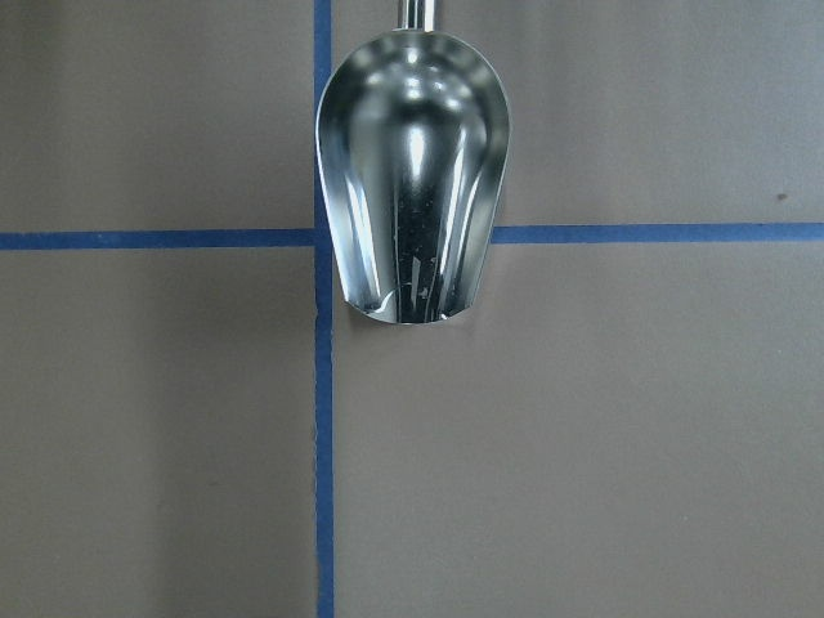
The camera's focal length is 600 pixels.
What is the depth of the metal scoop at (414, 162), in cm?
30.3
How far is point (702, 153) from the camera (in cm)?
33.5
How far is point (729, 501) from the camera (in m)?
0.334
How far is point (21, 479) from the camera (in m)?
0.336
